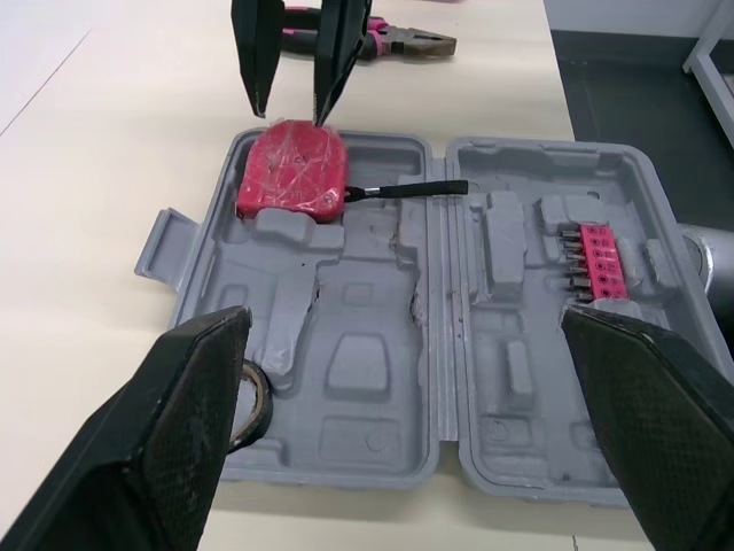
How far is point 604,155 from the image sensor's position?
0.266m

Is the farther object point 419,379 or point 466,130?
point 466,130

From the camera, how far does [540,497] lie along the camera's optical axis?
163 mm

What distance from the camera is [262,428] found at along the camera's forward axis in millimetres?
186

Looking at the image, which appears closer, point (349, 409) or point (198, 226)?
point (349, 409)

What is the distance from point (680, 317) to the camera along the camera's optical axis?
214mm

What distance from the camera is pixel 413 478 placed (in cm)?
16.5

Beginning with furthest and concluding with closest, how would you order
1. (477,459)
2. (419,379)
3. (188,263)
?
(188,263) → (419,379) → (477,459)

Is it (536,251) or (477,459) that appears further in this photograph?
(536,251)

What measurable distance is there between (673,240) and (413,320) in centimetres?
14.1

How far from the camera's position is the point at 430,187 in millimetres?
243

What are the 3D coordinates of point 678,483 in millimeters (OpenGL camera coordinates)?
(44, -30, -64)

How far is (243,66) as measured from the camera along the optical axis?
194 mm

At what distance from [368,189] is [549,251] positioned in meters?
0.103

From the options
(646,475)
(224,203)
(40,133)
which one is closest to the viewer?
(646,475)

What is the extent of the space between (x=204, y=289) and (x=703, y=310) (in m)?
0.234

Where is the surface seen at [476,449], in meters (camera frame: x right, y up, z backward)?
(0.041, -0.065, -0.171)

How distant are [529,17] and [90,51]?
37.5 centimetres

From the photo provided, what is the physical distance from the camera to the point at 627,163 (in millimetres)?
263

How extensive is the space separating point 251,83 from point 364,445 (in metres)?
0.163

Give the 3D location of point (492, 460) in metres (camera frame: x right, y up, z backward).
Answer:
(0.047, -0.070, -0.171)

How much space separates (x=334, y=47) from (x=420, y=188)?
0.087m

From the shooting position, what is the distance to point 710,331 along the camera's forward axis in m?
0.199
